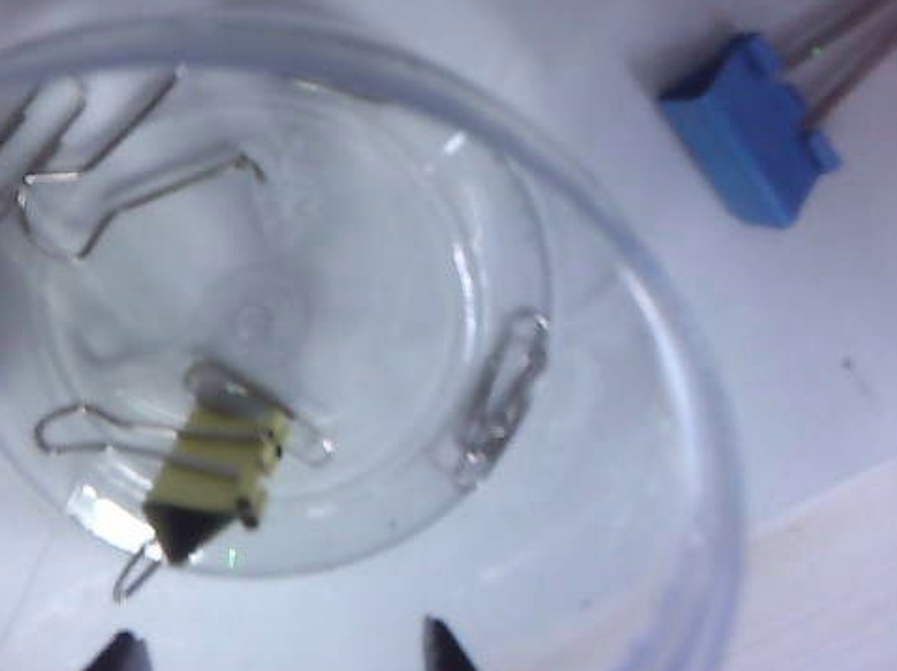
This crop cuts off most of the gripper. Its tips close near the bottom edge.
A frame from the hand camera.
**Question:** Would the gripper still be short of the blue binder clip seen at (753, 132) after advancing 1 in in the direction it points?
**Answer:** Yes

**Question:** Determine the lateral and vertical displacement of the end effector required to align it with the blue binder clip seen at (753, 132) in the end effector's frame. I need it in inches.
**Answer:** 2.6 in to the right / 1.6 in up

